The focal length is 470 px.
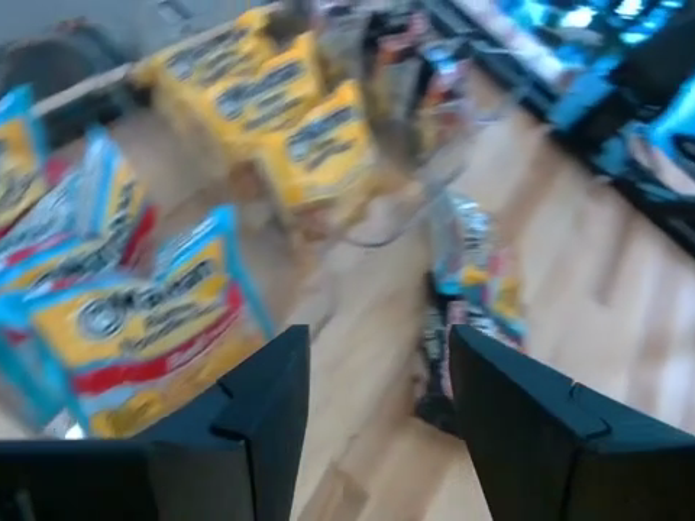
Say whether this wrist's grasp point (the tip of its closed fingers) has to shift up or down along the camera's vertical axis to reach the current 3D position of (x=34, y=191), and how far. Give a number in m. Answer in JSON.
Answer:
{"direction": "up", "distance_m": 0.062}

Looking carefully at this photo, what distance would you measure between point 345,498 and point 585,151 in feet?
1.890

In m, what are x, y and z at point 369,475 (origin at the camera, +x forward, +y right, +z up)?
(0.345, 0.016, -0.159)

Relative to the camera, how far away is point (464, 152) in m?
0.577

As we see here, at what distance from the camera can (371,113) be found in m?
0.494

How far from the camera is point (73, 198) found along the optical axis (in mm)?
253

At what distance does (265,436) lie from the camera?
2.55 inches

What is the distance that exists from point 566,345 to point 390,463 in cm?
25.4

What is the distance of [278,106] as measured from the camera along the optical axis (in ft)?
1.239

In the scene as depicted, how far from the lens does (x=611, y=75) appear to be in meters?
0.603

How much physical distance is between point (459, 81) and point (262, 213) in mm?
250

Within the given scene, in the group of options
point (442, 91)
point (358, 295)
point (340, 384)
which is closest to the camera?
point (340, 384)

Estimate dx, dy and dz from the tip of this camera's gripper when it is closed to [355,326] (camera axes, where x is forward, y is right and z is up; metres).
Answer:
(0.292, -0.001, -0.036)

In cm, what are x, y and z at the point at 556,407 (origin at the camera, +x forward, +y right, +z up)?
(6.7, 3.0, -2.1)

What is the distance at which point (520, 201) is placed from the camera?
57.8 cm

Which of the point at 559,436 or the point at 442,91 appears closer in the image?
the point at 559,436

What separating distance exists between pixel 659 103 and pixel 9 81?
2.215 ft

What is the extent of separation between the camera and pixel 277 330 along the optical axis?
0.370 meters

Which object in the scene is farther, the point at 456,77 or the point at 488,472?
the point at 456,77

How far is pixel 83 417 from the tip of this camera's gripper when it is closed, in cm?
20.8

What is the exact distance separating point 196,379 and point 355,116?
0.252 m

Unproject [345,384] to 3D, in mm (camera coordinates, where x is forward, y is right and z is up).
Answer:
(372, -2, -99)

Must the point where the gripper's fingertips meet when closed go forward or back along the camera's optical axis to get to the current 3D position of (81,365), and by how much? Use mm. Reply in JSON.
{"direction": "forward", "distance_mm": 123}

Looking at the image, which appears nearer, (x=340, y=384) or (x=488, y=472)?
(x=488, y=472)

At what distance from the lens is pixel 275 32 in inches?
17.16

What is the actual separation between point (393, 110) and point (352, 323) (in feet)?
0.732

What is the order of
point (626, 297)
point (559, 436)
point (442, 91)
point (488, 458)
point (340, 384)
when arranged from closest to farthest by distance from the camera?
point (559, 436) < point (488, 458) < point (340, 384) < point (442, 91) < point (626, 297)
